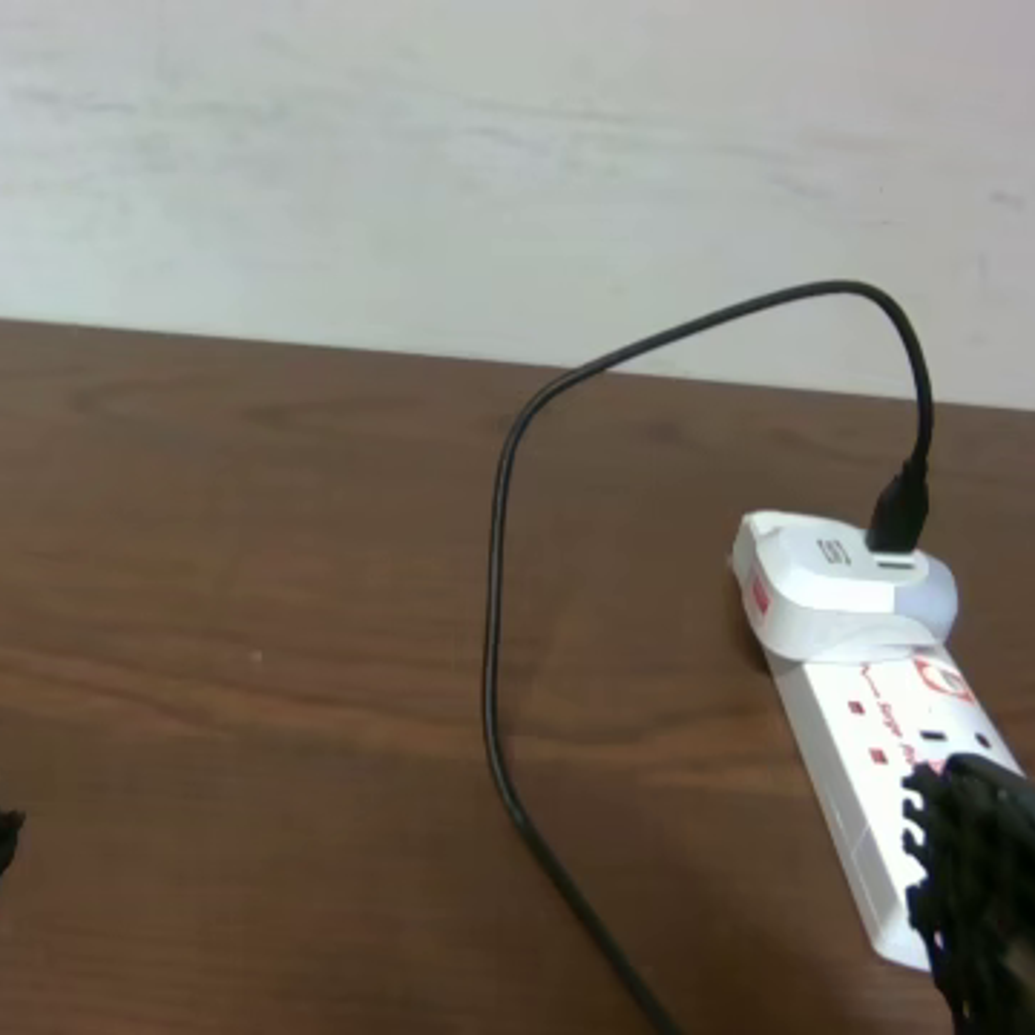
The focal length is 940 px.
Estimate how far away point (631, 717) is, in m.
0.338
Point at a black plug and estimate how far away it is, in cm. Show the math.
Location: (901, 507)
Opposite edges: (887, 554), (918, 461)
Size in pixels = √((918 − 887)² + (554 − 461)²) = 98 px
Physical size ≈ 3.6 cm
Depth = focal length × physical size ÷ size in pixels = 940 × 3.6 ÷ 98 = 34.5 cm
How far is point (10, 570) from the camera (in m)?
0.391
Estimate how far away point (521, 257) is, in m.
0.581
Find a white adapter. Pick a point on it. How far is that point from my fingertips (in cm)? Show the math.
Where the fingertips would meet: pixel (435, 855), depth ≈ 9.5 cm
White adapter: pixel (852, 608), depth ≈ 32.2 cm
Forward = object depth − fingertip depth = 32.2 − 9.5 = 22.7 cm
Right of the fingertips ≈ 14.4 cm
Down from the fingertips ≈ -0.2 cm
Straight-line distance = √(forward² + right² + down²) = √(22.7² + 14.4² + (-0.2)²) = 26.9 cm
